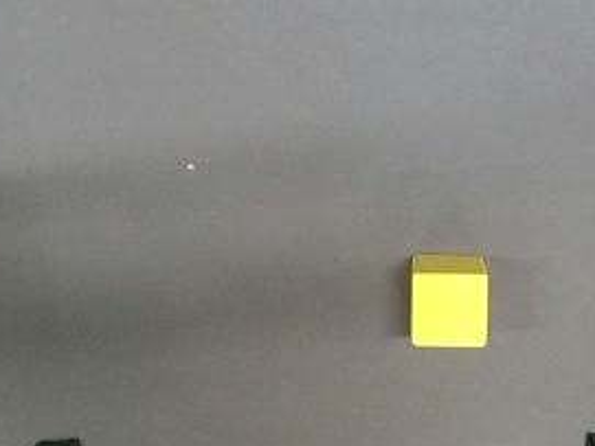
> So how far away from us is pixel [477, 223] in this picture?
About 23.2 in
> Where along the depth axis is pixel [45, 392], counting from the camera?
About 26.0 in
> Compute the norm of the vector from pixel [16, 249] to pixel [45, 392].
About 4.3 in
